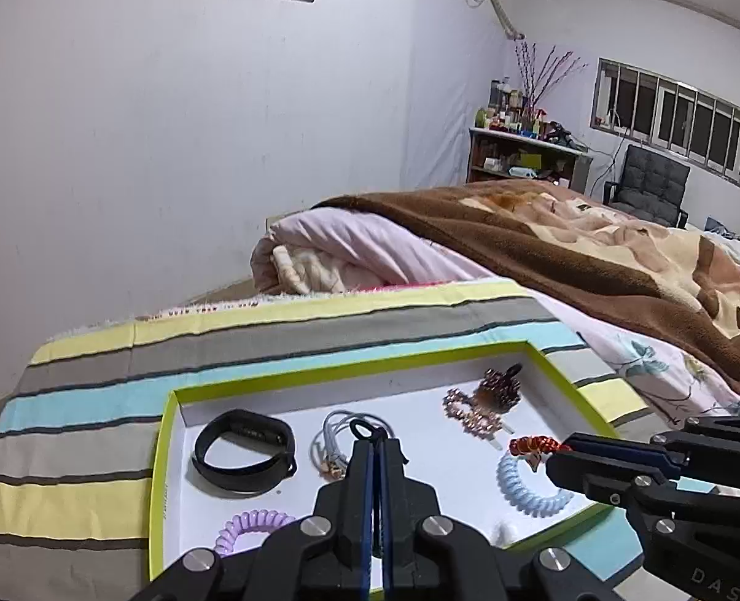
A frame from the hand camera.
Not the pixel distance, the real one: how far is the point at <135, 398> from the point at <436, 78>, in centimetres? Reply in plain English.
From the point at <135, 398> to the point at <436, 78> it is 207.2 cm.
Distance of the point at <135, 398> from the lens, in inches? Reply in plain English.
In camera coordinates, the point at <135, 398> has a depth of 9.9 in.
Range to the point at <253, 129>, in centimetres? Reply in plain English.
The point at <253, 129> sits 118.6 cm from the camera.
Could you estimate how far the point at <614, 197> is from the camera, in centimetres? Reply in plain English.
In camera coordinates, the point at <614, 197> has a depth of 195.9 cm.
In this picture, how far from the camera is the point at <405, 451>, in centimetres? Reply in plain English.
The point at <405, 451> sits 22.7 cm from the camera.
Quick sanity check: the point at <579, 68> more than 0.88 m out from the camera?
Yep
